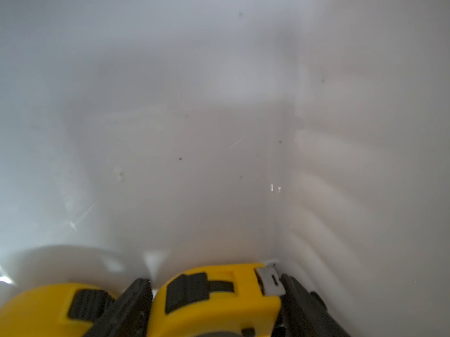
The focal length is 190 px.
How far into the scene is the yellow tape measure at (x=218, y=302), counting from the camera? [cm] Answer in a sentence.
The scene depth at the yellow tape measure at (x=218, y=302) is 7.2 cm.
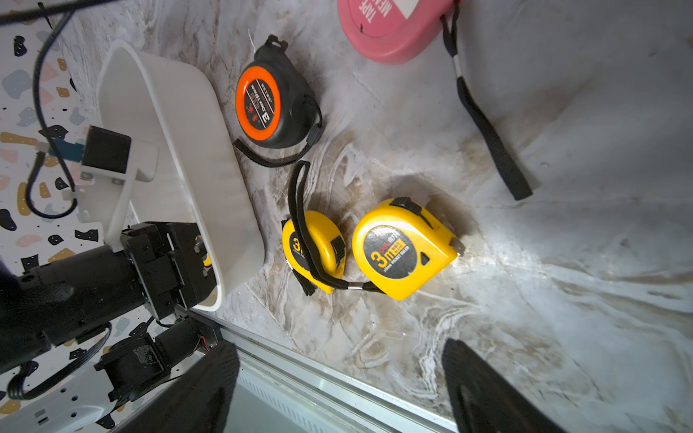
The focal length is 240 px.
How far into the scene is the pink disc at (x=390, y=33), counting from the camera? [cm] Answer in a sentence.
The scene depth at the pink disc at (x=390, y=33) is 12.2 cm.
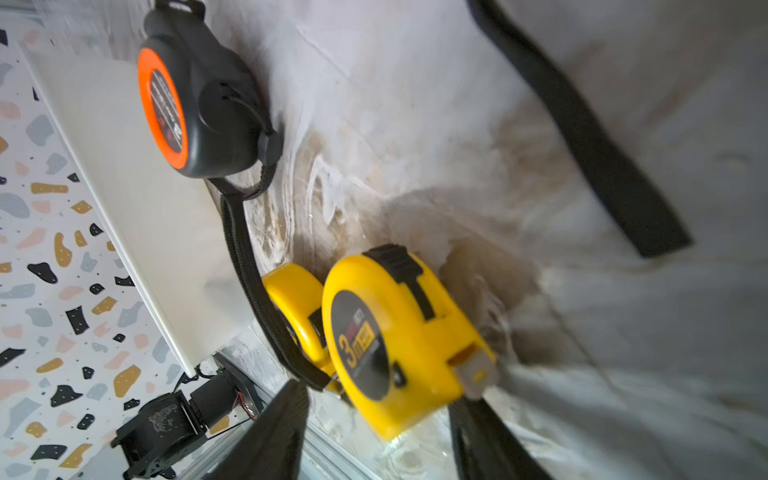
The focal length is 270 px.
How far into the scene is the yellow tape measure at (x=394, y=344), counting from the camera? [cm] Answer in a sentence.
The scene depth at the yellow tape measure at (x=394, y=344) is 7.3 cm.
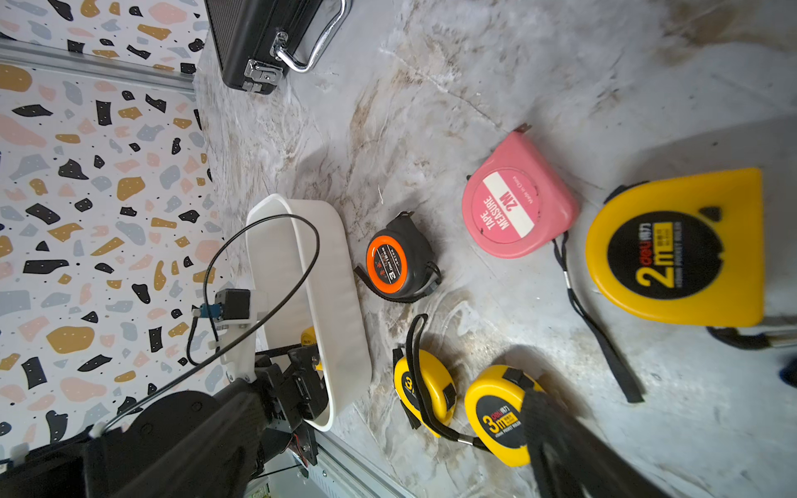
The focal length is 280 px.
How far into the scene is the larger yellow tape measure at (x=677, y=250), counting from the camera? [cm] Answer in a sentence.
The scene depth at the larger yellow tape measure at (x=677, y=250) is 11.4 cm.
